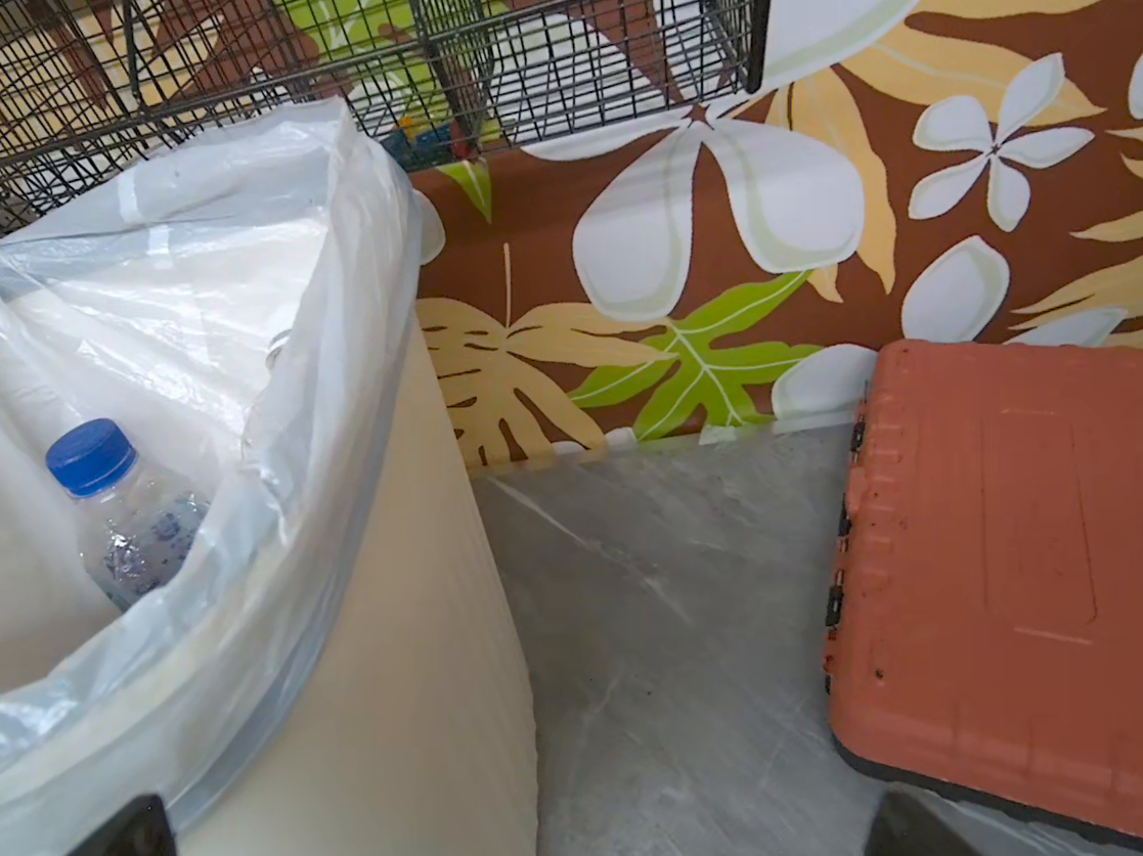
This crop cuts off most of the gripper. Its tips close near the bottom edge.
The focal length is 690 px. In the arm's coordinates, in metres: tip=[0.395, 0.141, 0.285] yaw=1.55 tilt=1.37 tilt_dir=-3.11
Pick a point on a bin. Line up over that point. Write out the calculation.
Bin: at (383, 681)
Where the gripper would land: below the image
Gap right in the image: about -0.052 m
Gap up in the image: about 0.066 m
Image right, in the arm's axes = (cos(yaw), sin(yaw)) = (cos(1.55), sin(1.55)) = (0.021, 1.000)
Image up, in the arm's axes = (-sin(yaw), cos(yaw)) = (-1.000, 0.021)
Move = gap right * image right + gap up * image up = -0.052 * (0.021, 1.000) + 0.066 * (-1.000, 0.021) = (-0.067, -0.051) m
New position = tip + move = (0.395, 0.141) + (-0.067, -0.051) = (0.328, 0.090) m
Length of the move = sqrt((-0.067)^2 + (-0.051)^2) = 0.084 m
Lined up to begin with (within 0.02 m)? 0.084 >= 0.02, so no
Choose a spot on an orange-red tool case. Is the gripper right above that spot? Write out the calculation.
Orange-red tool case: at (1073, 615)
Where the gripper would land: below the image
Gap right in the image: about 0.201 m
Gap up in the image: about 0.155 m
Image right, in the arm's axes = (cos(yaw), sin(yaw)) = (cos(1.55), sin(1.55)) = (0.021, 1.000)
Image up, in the arm's axes = (-sin(yaw), cos(yaw)) = (-1.000, 0.021)
Move = gap right * image right + gap up * image up = 0.201 * (0.021, 1.000) + 0.155 * (-1.000, 0.021) = (-0.151, 0.204) m
New position = tip + move = (0.395, 0.141) + (-0.151, 0.204) = (0.244, 0.345) m
Length of the move = sqrt((-0.151)^2 + 0.204^2) = 0.254 m
Lined up (within 0.02 m)? 0.254 >= 0.02, so no
